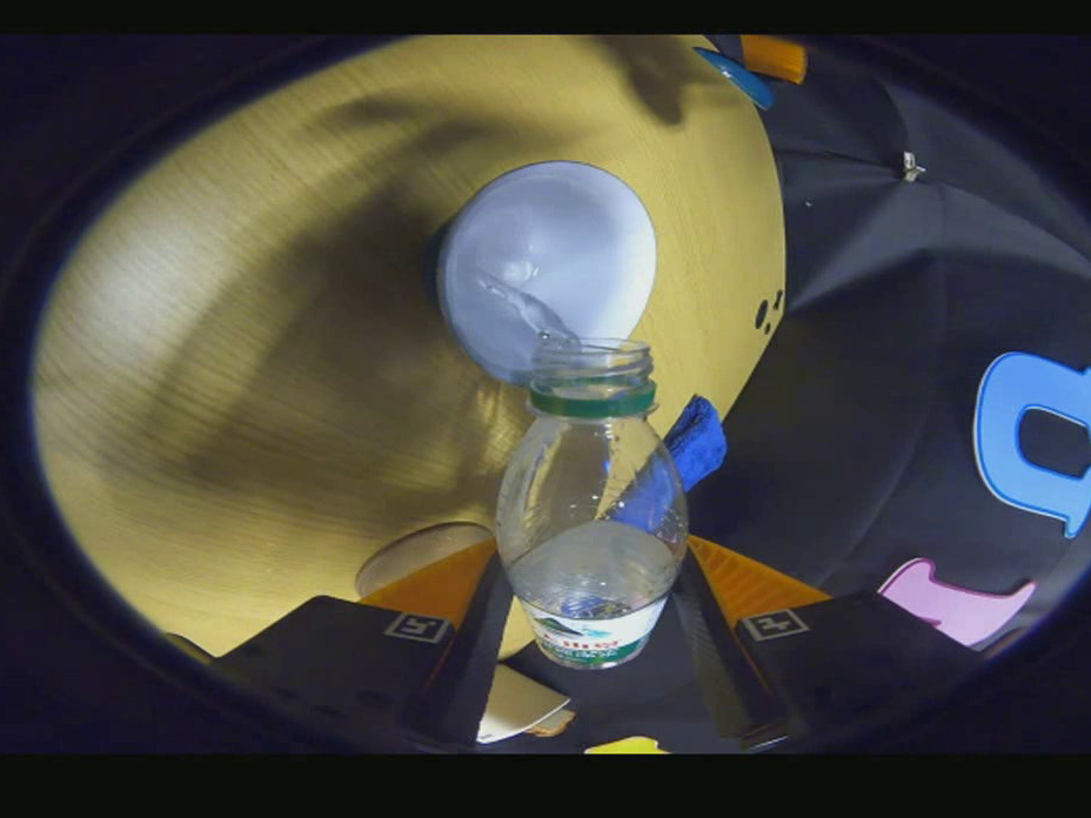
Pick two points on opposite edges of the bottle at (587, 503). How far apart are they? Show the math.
Physical span ≈ 5.7 cm
Opposite edges: (497, 503), (684, 503)
Span in the image = 684 - 497 = 187 px
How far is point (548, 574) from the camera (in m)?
0.108
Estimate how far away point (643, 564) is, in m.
0.109
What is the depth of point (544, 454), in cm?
10.6
